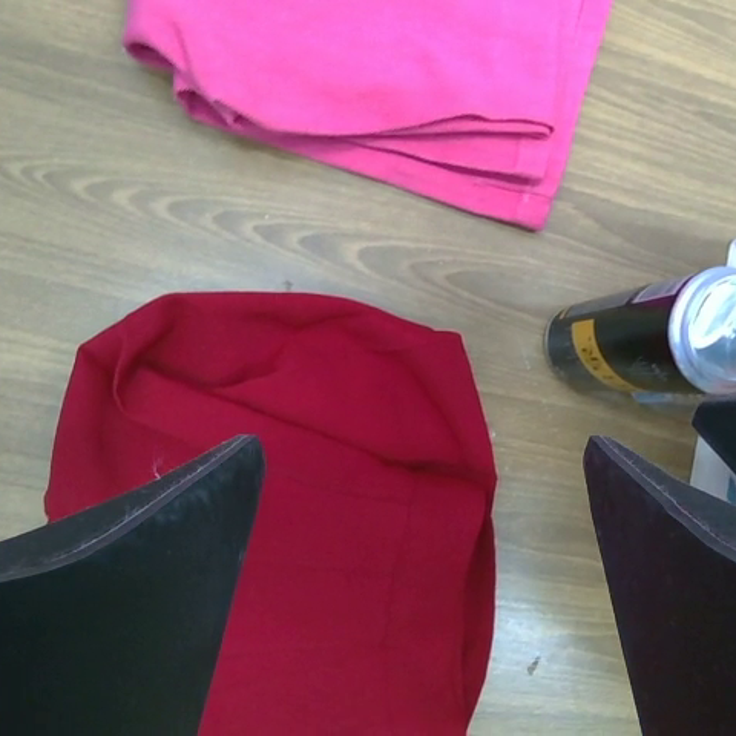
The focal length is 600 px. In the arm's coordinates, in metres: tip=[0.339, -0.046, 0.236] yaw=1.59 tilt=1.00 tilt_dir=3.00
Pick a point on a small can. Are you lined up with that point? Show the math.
Small can: at (699, 333)
Going straight down, the gripper lands at: (354, 443)
Error right in the picture ≈ 0.134 m
Error up in the picture ≈ 0.046 m
Picture right, in the arm's axes = (cos(yaw), sin(yaw)) = (cos(1.59), sin(1.59)) = (-0.019, 1.000)
Picture up, in the arm's axes = (-sin(yaw), cos(yaw)) = (-1.000, -0.019)
Move = error right × picture right + error up × picture up = 0.134 × (-0.019, 1.000) + 0.046 × (-1.000, -0.019) = (-0.049, 0.133) m
Goal = tip + move = (0.339, -0.046) + (-0.049, 0.133) = (0.290, 0.087) m
Distance to move = √((-0.049)² + 0.133²) = 0.142 m
Lined up (within 0.02 m)? 0.142 ≥ 0.02, so no
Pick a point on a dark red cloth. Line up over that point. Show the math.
Dark red cloth: at (362, 620)
Going straight down, the gripper lands at: (354, 443)
Error right in the picture ≈ 0.004 m
Error up in the picture ≈ -0.093 m
Picture right, in the arm's axes = (cos(yaw), sin(yaw)) = (cos(1.59), sin(1.59)) = (-0.019, 1.000)
Picture up, in the arm's axes = (-sin(yaw), cos(yaw)) = (-1.000, -0.019)
Move = error right × picture right + error up × picture up = 0.004 × (-0.019, 1.000) + (-0.093) × (-1.000, -0.019) = (0.093, 0.006) m
Goal = tip + move = (0.339, -0.046) + (0.093, 0.006) = (0.432, -0.040) m
Distance to move = √(0.093² + 0.006²) = 0.093 m
Lined up before the move (within 0.02 m)? 0.093 ≥ 0.02, so no
